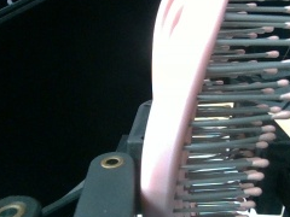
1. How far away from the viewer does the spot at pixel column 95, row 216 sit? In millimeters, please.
56 mm
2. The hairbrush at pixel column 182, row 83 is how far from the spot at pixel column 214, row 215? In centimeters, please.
4.4 cm
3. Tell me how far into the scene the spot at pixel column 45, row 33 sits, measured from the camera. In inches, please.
41.2 in
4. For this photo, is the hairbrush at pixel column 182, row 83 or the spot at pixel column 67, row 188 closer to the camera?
the hairbrush at pixel column 182, row 83
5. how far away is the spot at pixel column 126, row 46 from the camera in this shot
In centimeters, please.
125.9 cm
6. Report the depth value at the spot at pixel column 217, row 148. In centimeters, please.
7.3 cm
